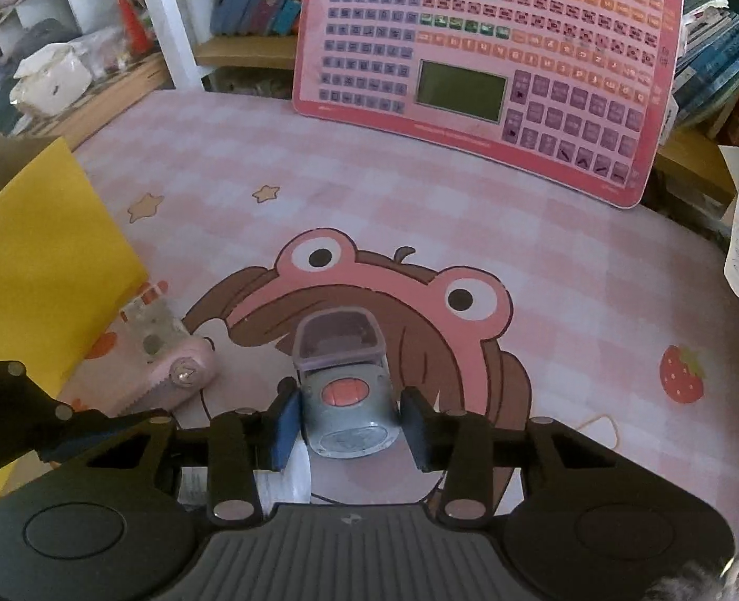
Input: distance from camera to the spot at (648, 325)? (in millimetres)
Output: Approx. 197 mm.
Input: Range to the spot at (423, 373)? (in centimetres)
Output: Approx. 19.2 cm.
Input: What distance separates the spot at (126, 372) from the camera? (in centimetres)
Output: Approx. 19.8 cm.
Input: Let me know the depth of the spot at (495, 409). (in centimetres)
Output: Approx. 17.8 cm.
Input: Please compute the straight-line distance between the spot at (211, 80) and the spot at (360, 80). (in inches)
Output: Approx. 11.0 in.
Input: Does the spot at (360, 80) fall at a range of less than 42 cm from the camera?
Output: Yes.
